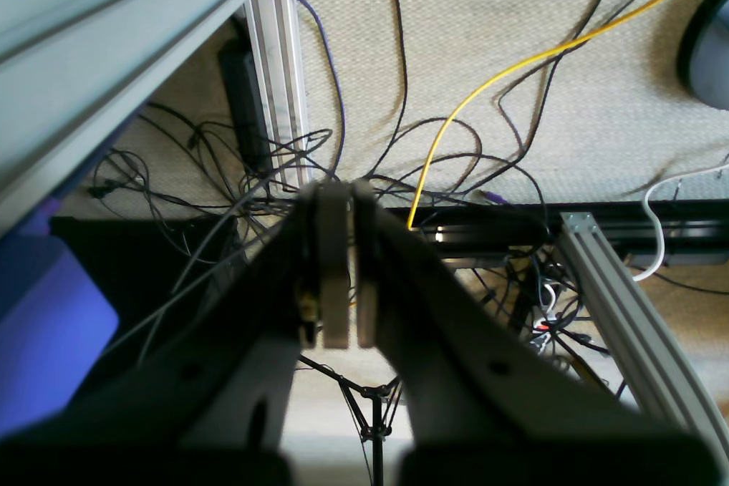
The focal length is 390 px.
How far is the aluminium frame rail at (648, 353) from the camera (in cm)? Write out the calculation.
Actual size ≈ 8.4 cm
Edges: (620, 370), (675, 337)
Apparent size = √((675 − 620)² + (370 − 337)²) = 64 px
Distance from the camera = focal length × actual size ÷ apparent size = 390 × 8.4 ÷ 64 = 51.2 cm
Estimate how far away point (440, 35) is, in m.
0.563
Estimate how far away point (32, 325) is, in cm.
12.6
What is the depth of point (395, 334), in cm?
8.9
